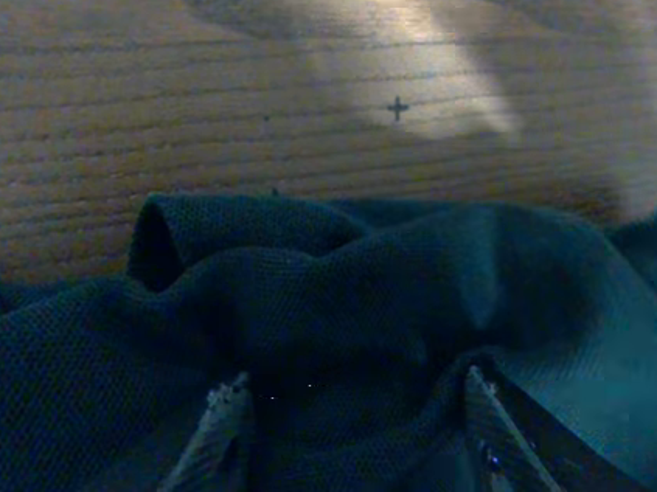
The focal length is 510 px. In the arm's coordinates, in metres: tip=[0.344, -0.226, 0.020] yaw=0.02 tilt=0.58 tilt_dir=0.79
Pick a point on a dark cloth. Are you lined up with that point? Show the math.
Dark cloth: at (336, 297)
Going straight down, the gripper lands at: (355, 391)
Offset right in the picture ≈ -0.004 m
Offset up in the picture ≈ 0.019 m
Picture right, in the arm's axes = (cos(yaw), sin(yaw)) = (cos(0.02), sin(0.02)) = (1.000, 0.020)
Picture up, in the arm's axes = (-sin(yaw), cos(yaw)) = (-0.020, 1.000)
Move = offset right × picture right + offset up × picture up = -0.004 × (1.000, 0.020) + 0.019 × (-0.020, 1.000) = (-0.004, 0.019) m
Goal = tip + move = (0.344, -0.226) + (-0.004, 0.019) = (0.340, -0.207) m
Length of the move = √((-0.004)² + 0.019²) = 0.019 m
Lined up (within 0.02 m)? 0.019 < 0.02, so yes
